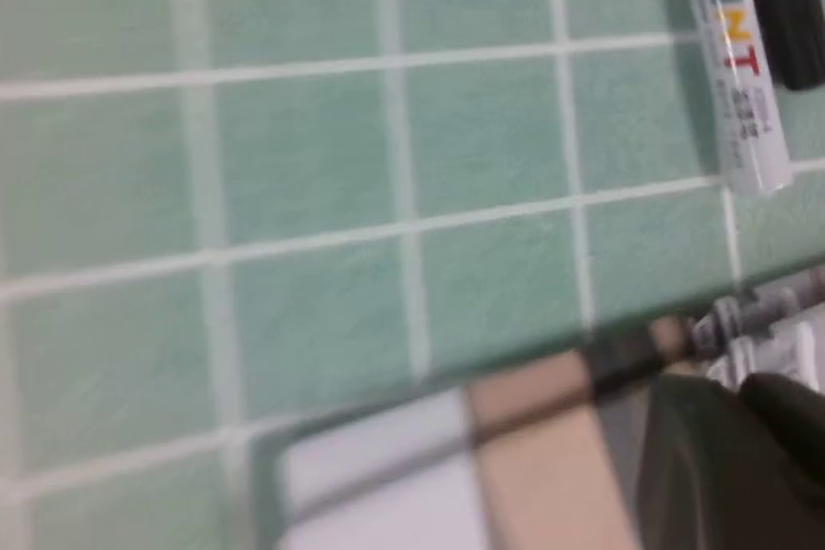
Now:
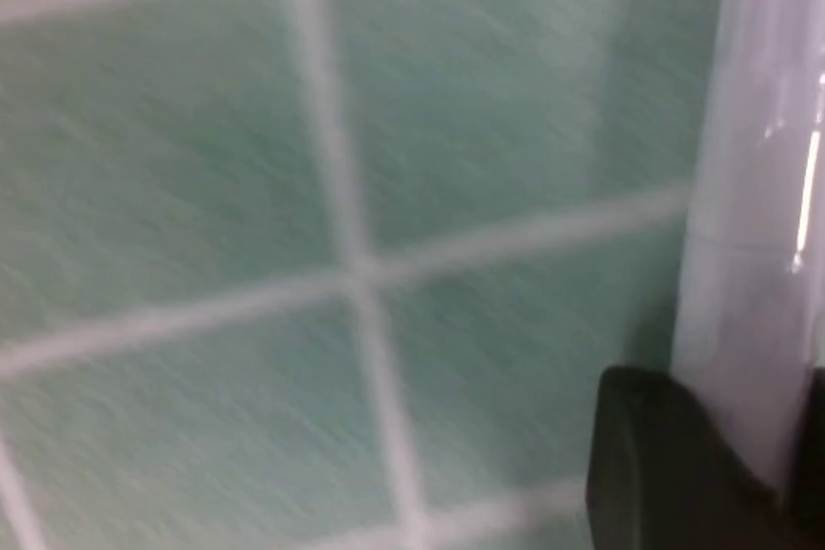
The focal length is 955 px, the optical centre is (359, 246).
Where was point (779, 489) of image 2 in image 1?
on the gripper
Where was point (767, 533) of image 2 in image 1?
on the gripper
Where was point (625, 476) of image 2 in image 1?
on the gripper
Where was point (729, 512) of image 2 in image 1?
on the gripper
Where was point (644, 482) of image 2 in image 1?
on the gripper
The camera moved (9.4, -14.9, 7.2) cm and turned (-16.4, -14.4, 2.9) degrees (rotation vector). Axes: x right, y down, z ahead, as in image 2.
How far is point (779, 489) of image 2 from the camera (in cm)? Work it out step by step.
Match in image 1: it moves with the camera, so can't triangulate
Depth ≈ 11.1 cm
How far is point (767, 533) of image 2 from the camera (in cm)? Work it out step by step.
Match in image 1: it moves with the camera, so can't triangulate
Depth ≈ 7.6 cm
